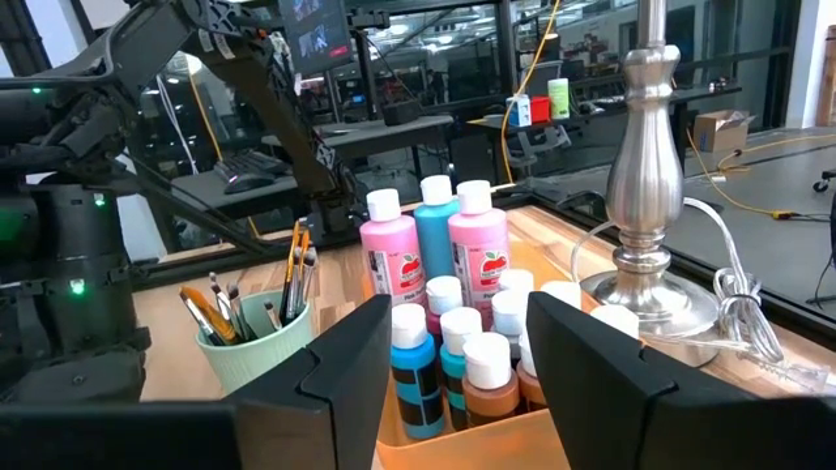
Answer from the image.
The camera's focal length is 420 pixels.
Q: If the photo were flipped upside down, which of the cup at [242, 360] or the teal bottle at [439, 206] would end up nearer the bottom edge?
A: The teal bottle.
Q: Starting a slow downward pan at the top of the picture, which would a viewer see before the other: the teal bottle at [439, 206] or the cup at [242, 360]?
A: The teal bottle.
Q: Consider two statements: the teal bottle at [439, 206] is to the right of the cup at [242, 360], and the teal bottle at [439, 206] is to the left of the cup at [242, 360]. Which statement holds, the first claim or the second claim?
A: The first claim.
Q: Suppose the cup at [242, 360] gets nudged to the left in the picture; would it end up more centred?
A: No.
